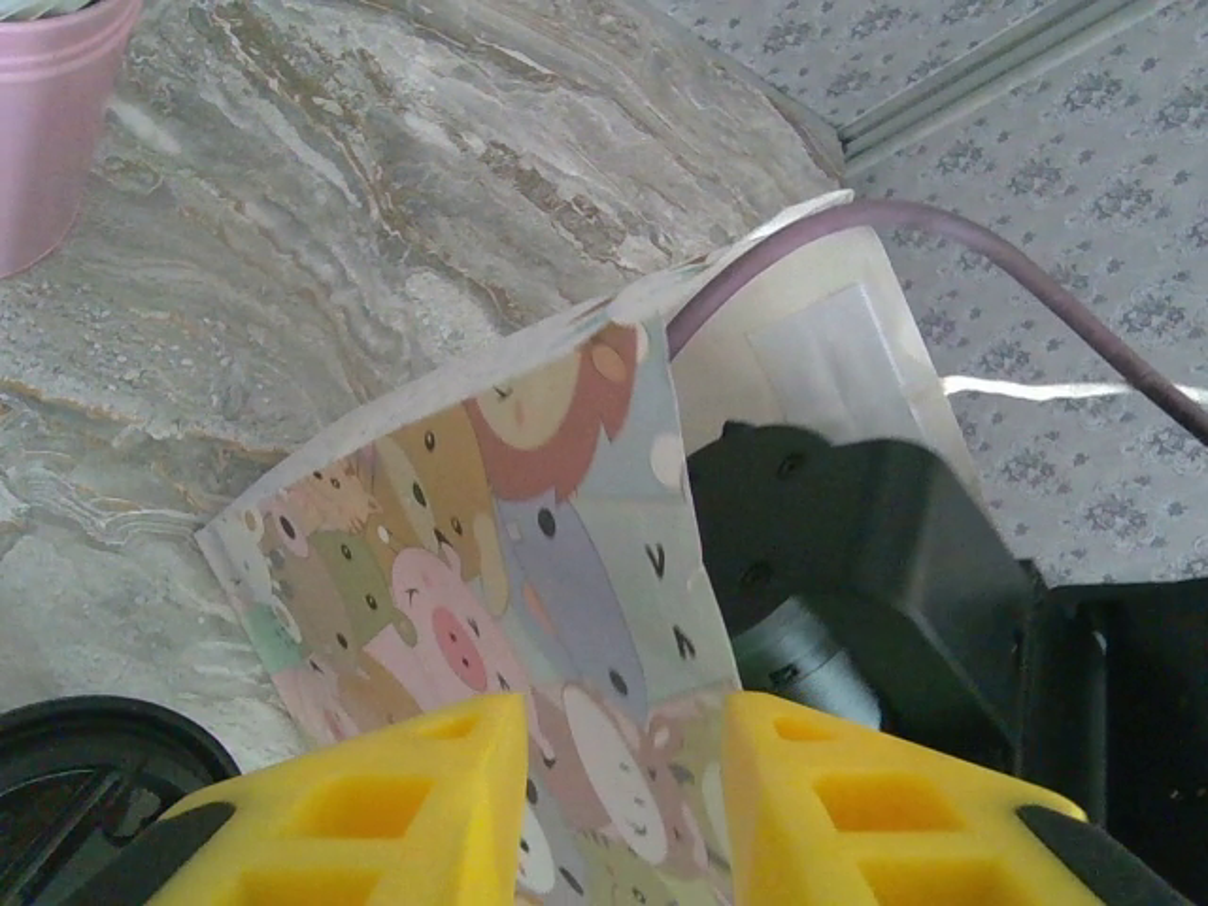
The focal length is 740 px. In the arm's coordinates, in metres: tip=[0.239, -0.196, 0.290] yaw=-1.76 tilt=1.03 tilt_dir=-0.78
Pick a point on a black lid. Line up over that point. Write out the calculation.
Black lid: pixel (95, 765)
Spot straight below the gripper: (223, 722)
Error right in the picture: about -0.031 m
Error up in the picture: about -0.010 m
Picture right, in the arm's axes = (cos(yaw), sin(yaw)) = (cos(-1.76), sin(-1.76)) = (-0.188, -0.982)
Picture up, in the arm's axes = (-sin(yaw), cos(yaw)) = (0.982, -0.188)
Move = error right * picture right + error up * picture up = -0.031 * (-0.188, -0.982) + (-0.010) * (0.982, -0.188) = (-0.004, 0.032) m
Goal = tip + move = (0.239, -0.196) + (-0.004, 0.032) = (0.235, -0.164) m
Length of the move = sqrt((-0.004)^2 + 0.032^2) = 0.032 m
Already lined up (within 0.02 m)? 0.032 >= 0.02, so no
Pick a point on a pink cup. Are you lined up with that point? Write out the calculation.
Pink cup: pixel (61, 61)
Spot straight below the gripper: (223, 722)
Error right in the picture: about -0.077 m
Error up in the picture: about 0.162 m
Picture right, in the arm's axes = (cos(yaw), sin(yaw)) = (cos(-1.76), sin(-1.76)) = (-0.188, -0.982)
Picture up, in the arm's axes = (-sin(yaw), cos(yaw)) = (0.982, -0.188)
Move = error right * picture right + error up * picture up = -0.077 * (-0.188, -0.982) + 0.162 * (0.982, -0.188) = (0.174, 0.045) m
Goal = tip + move = (0.239, -0.196) + (0.174, 0.045) = (0.413, -0.151) m
Length of the move = sqrt(0.174^2 + 0.045^2) = 0.180 m
Lined up (within 0.02 m)? 0.180 >= 0.02, so no
